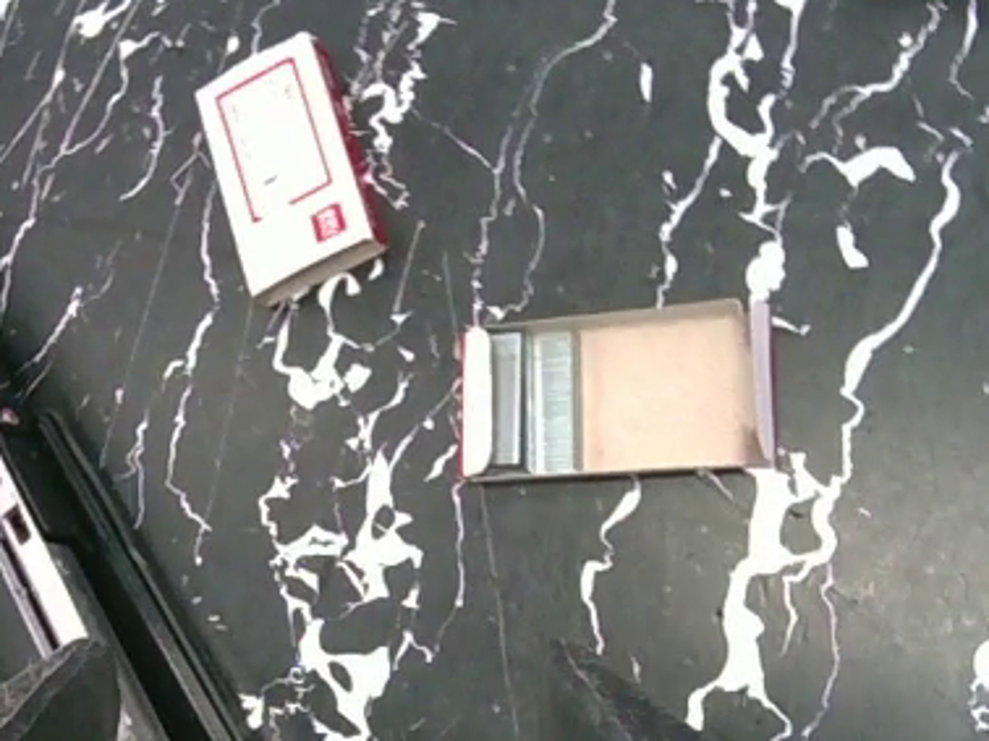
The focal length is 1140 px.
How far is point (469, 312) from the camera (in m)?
0.305
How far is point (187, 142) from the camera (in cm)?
34.7
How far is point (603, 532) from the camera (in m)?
0.284
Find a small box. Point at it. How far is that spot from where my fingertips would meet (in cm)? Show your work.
Where the fingertips would meet: at (321, 667), depth ~ 14.9 cm
Small box: at (276, 116), depth ~ 32.2 cm
Ahead = object depth - fingertip depth = 32.2 - 14.9 = 17.3 cm
Right of the fingertips ~ -2.2 cm
Down from the fingertips ~ -13.6 cm
Straight-line distance = sqrt(ahead**2 + right**2 + down**2) = sqrt(17.3**2 + (-2.2)**2 + (-13.6)**2) = 22.1 cm
